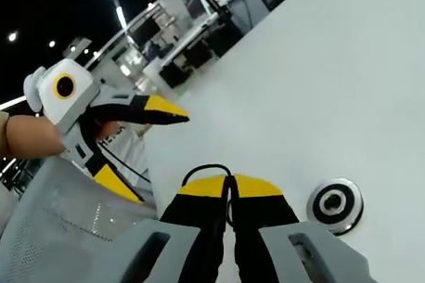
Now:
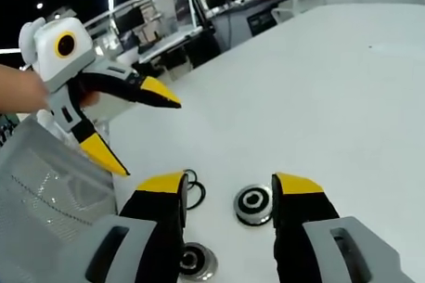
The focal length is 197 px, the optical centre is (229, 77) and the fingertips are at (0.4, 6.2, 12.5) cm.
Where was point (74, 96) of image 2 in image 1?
[88, 131]
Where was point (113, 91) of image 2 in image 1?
[124, 117]
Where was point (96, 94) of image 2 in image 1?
[111, 123]
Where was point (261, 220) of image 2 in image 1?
[345, 228]
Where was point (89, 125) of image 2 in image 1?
[101, 157]
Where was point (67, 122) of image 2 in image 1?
[81, 158]
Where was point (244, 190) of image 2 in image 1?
[318, 191]
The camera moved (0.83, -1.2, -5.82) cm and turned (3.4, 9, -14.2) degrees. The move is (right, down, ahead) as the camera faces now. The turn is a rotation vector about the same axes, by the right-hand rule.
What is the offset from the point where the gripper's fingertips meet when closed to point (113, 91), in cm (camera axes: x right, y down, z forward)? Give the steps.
Same point in image 1: (124, 117)
Lens distortion: too large to triangulate
Estimated depth: about 19.6 cm
Right of the camera: about -13.2 cm
Down from the camera: about 1.6 cm
Offset = (right, down, depth) - fingertips = (-13.2, 1.6, 19.6) - (0.4, 6.2, 12.5) = (-13.6, -4.6, 7.1) cm
Would closing now pinch that exact spot? no
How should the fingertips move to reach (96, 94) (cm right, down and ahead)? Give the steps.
Same point in image 1: (111, 123)
Lens distortion: too large to triangulate
Estimated depth: about 21.7 cm
Right of the camera: about -17.7 cm
Down from the camera: about 2.2 cm
Offset = (right, down, depth) - fingertips = (-17.7, 2.2, 21.7) - (0.4, 6.2, 12.5) = (-18.1, -4.0, 9.2) cm
Would closing now pinch that exact spot? no
